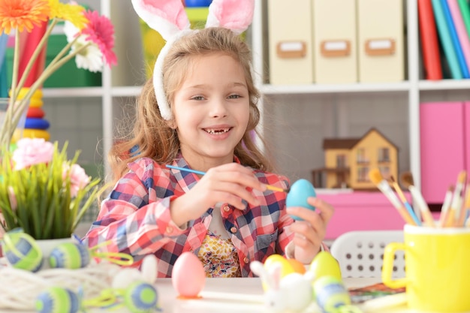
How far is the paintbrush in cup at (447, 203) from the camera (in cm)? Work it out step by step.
Edge pixels: (452, 185), (440, 227)
True size ≈ 5.1 cm
Size in the image = √((452 − 440)² + (227 − 185)²) = 44 px
Focal length ≈ 1040 px
Depth = focal length × true size ÷ size in the image = 1040 × 5.1 ÷ 44 = 120.5 cm
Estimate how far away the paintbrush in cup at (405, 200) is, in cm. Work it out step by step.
Edge pixels: (389, 176), (419, 225)
True size ≈ 7.0 cm
Size in the image = √((419 − 389)² + (225 − 176)²) = 57 px
Depth = focal length × true size ÷ size in the image = 1040 × 7.0 ÷ 57 = 127.7 cm
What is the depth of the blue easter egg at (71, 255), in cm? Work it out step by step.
Edge pixels: (49, 256), (90, 258)
True size ≈ 5.0 cm
Size in the image = √((90 − 49)² + (258 − 256)²) = 41 px
Depth = focal length × true size ÷ size in the image = 1040 × 5.0 ÷ 41 = 126.8 cm
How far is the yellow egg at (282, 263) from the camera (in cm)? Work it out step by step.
Edge pixels: (267, 257), (293, 272)
True size ≈ 3.7 cm
Size in the image = √((293 − 267)² + (272 − 257)²) = 30 px
Depth = focal length × true size ÷ size in the image = 1040 × 3.7 ÷ 30 = 128.3 cm
